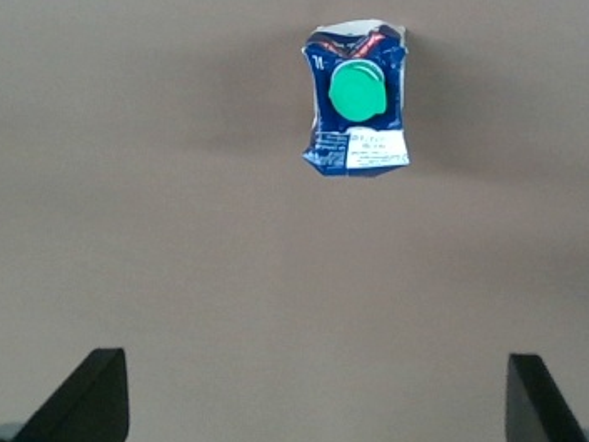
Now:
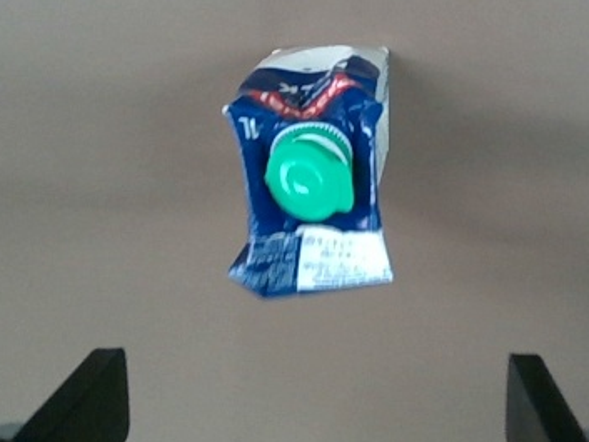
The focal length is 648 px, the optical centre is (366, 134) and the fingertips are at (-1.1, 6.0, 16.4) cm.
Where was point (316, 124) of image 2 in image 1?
[362, 60]
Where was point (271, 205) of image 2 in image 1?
[331, 111]
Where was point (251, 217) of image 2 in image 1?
[318, 119]
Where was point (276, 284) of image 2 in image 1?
[332, 164]
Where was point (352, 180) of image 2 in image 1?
[385, 95]
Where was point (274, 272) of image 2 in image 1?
[331, 157]
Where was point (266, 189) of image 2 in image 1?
[328, 101]
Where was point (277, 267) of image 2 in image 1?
[333, 154]
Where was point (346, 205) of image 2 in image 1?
[381, 110]
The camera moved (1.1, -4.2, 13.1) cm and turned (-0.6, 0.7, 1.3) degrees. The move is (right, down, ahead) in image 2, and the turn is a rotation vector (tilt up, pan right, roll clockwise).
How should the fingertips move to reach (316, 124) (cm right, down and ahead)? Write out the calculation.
Match in image 1: (362, 60)
Lens distortion: small
Without the rotation = (362, 60) rotated by (0.6, -0.7, -1.3) degrees = (352, 53)
Shift in y = 53 - 124 = -71 px
Pixels from centre = 53 - 134 = -81 px
Depth = (focal length * move down - pixels from centre * move ahead) / shift = (648 * (-4.2) - (-81) * 13.1) / (-71) = (-2721.6 - (-1061.1)) / (-71) = -1660.5 / (-71) = 23.4 cm
Right of the camera = (x - centre x) * depth / focal length = (316 - 366) * 23.4 / 648 = -1.8 cm
Down from the camera = (y - centre y) * depth / focal length = (124 - 134) * 23.4 / 648 = -0.4 cm
From the fingertips = (right, down, depth) - fingertips = (-1.8, -0.4, 23.4) - (-1.1, 6.0, 16.4) = (-0.7, -6.4, 7.0) cm
If I closed now, would that point be between the fingertips? no
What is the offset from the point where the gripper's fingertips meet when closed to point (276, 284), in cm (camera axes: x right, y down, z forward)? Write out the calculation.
Match in image 1: (332, 164)
Lens distortion: small
Without the rotation = (332, 164) rotated by (0.6, -0.7, -1.3) degrees = (325, 158)
Shift in y = 158 - 284 = -126 px
Pixels from centre = 158 - 134 = 24 px
Depth = (focal length * move down - pixels from centre * move ahead) / shift = (648 * (-4.2) - 24 * 13.1) / (-126) = (-2721.6 - 314.4) / (-126) = -3036 / (-126) = 24.1 cm
Right of the camera = (x - centre x) * depth / focal length = (276 - 366) * 24.1 / 648 = -3.3 cm
Down from the camera = (y - centre y) * depth / focal length = (284 - 134) * 24.1 / 648 = 5.6 cm
From the fingertips = (right, down, depth) - fingertips = (-3.3, 5.6, 24.1) - (-1.1, 6.0, 16.4) = (-2.2, -0.4, 7.7) cm
If I closed now, would that point be between the fingertips? no
